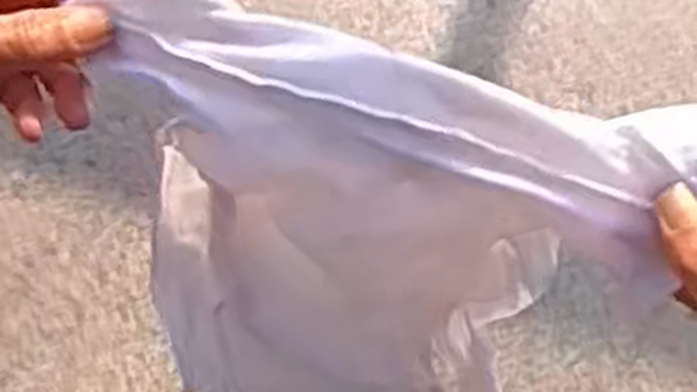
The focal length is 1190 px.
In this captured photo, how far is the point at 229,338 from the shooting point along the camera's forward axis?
67.8 cm

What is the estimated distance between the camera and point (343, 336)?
2.099 feet

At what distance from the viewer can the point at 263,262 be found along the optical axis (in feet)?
2.150

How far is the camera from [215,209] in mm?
640

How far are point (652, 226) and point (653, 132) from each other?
0.035m

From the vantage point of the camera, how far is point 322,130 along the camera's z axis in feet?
1.518

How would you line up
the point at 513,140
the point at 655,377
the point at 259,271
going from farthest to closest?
the point at 655,377 > the point at 259,271 > the point at 513,140

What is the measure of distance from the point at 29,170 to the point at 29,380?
284 millimetres

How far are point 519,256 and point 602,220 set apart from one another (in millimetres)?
215

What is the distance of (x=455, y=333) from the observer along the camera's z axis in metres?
0.715

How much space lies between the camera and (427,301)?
0.607 meters

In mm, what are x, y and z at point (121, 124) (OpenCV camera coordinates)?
(-310, -97, 1648)

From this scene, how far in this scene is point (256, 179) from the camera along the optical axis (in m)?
0.505

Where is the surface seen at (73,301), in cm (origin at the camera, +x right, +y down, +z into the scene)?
(-36.4, 14.0, 158.5)

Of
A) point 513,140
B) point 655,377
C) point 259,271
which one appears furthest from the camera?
point 655,377

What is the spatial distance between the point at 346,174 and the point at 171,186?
18.3cm

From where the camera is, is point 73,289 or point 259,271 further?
point 73,289

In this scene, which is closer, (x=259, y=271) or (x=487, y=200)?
(x=487, y=200)

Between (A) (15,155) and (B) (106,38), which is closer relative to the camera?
(B) (106,38)

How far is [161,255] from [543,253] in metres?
0.214

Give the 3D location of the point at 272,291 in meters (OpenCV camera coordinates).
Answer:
(-0.042, 0.053, 0.658)

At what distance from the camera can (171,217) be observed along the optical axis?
0.656 meters

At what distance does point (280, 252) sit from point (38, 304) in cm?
99.9
